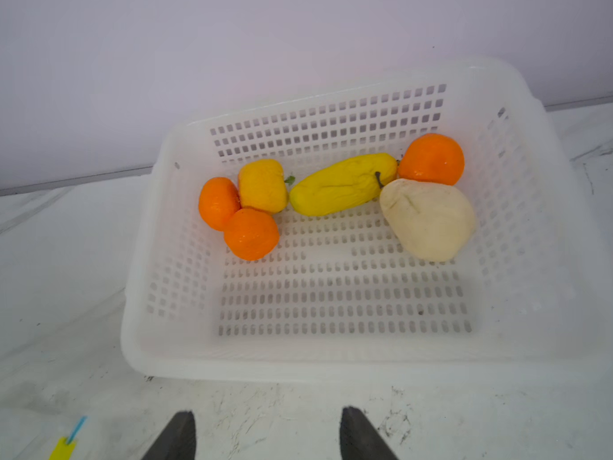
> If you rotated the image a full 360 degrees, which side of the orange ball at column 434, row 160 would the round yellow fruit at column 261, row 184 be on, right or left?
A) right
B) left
B) left
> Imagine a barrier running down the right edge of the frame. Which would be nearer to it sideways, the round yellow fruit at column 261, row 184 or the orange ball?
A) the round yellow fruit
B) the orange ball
B) the orange ball
